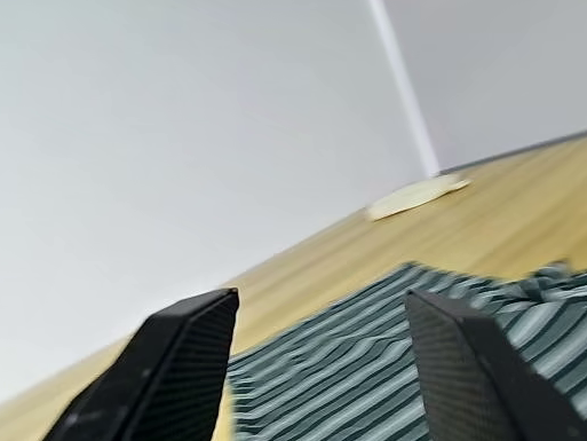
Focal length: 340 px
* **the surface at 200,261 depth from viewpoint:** 28 inches
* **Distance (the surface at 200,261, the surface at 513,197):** 23 inches
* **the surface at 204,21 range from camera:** 29 inches
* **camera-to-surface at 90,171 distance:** 26 inches
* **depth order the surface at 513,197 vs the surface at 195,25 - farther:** the surface at 195,25
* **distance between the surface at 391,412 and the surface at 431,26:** 36 inches
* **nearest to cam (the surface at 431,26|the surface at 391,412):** the surface at 391,412
